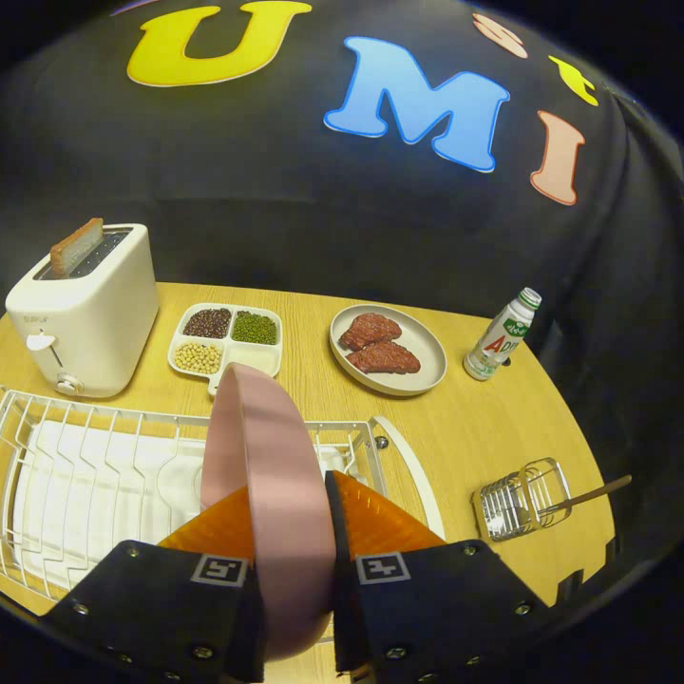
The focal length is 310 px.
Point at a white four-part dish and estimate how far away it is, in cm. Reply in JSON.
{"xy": [229, 342], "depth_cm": 42.9}
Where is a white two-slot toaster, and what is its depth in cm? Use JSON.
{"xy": [84, 313], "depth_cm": 23.4}
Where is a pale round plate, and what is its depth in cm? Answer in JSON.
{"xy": [427, 346], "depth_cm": 52.3}
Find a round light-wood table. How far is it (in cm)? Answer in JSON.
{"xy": [506, 427], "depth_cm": 42.2}
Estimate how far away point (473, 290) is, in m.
0.685
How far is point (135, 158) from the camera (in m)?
0.368
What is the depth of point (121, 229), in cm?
34.1
